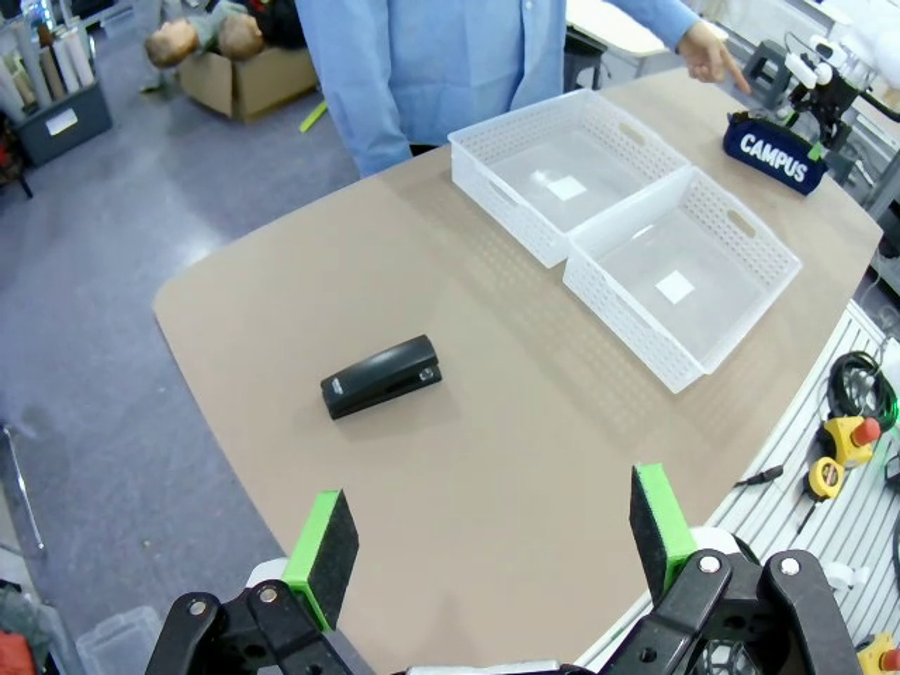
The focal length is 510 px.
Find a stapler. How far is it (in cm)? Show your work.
Pixel: (381, 374)
Edge pixels: (324, 398), (436, 356)
Size in pixels = √((436 - 324)² + (398 - 356)²) = 120 px
Real size ≈ 11.4 cm
Distance from the camera = focal length × real size / size in pixels = 510 × 11.4 / 120 = 48.5 cm
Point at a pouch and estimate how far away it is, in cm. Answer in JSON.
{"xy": [774, 153], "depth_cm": 77.7}
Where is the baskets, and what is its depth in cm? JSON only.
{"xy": [626, 324], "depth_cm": 54.5}
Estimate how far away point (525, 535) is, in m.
0.453
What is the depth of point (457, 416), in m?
0.509
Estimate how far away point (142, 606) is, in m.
1.087
